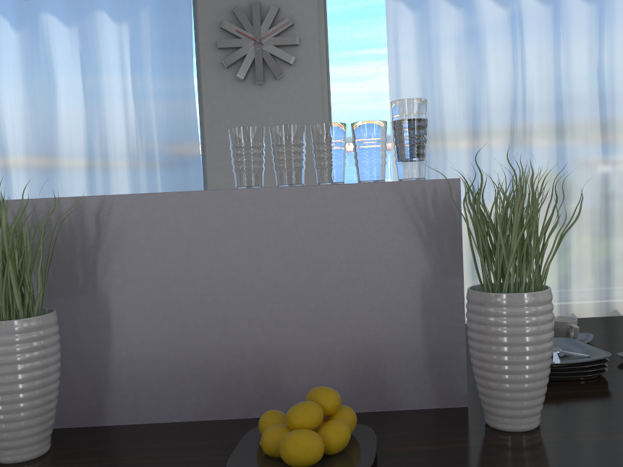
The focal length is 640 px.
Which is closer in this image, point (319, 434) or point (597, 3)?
point (319, 434)

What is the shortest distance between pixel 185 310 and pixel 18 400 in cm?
33

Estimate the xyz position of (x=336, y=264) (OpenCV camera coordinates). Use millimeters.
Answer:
(49, 61, 1234)

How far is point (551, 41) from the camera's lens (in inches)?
161

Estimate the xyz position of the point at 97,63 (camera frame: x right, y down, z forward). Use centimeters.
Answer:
(-137, -109, 414)

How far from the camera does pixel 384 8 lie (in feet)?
14.2

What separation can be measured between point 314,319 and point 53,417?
0.50m

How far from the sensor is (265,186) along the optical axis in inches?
161

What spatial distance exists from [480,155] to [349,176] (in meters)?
0.87

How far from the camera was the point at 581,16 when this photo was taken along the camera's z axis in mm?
4116

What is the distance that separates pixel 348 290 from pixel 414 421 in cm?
27

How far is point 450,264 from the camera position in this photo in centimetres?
124

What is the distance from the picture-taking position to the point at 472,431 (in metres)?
1.12

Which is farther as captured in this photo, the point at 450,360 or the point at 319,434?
the point at 450,360

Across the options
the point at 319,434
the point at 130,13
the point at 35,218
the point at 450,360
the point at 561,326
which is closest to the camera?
the point at 319,434

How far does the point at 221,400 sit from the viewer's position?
1244mm

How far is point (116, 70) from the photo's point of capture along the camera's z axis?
162 inches

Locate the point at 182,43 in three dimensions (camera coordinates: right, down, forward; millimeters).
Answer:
(-818, -1211, 4099)

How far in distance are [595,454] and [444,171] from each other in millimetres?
3308

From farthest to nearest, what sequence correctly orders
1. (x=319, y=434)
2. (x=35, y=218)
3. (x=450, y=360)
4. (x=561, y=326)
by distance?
(x=561, y=326), (x=450, y=360), (x=35, y=218), (x=319, y=434)

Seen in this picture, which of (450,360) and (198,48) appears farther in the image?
(198,48)

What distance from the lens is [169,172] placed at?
13.6ft

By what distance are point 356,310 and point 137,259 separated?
17.0 inches
